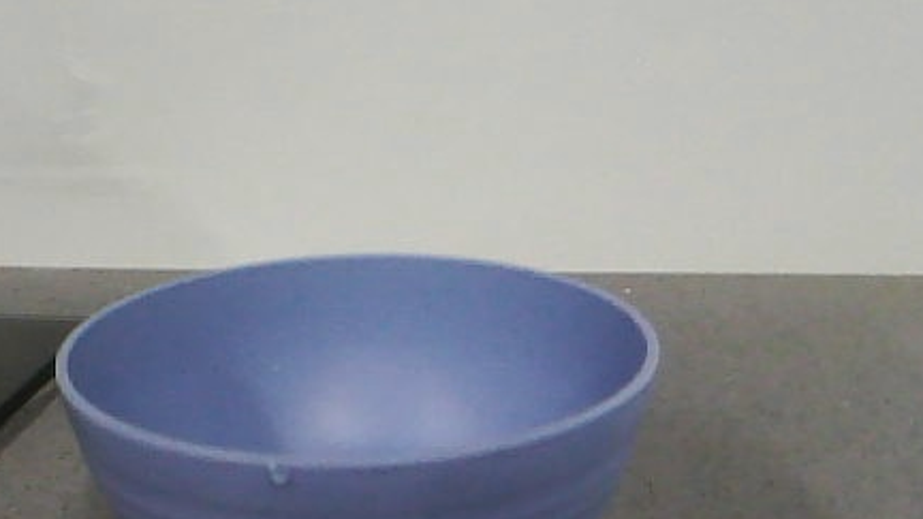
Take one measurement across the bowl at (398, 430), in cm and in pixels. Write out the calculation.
Actual span ~ 12.1 cm
Edge pixels: (71, 421), (624, 459)
Span in pixels = sqrt((624 - 71)**2 + (459 - 421)**2) = 554 px
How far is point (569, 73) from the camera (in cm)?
50.9
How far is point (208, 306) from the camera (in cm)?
32.6
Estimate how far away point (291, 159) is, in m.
0.55
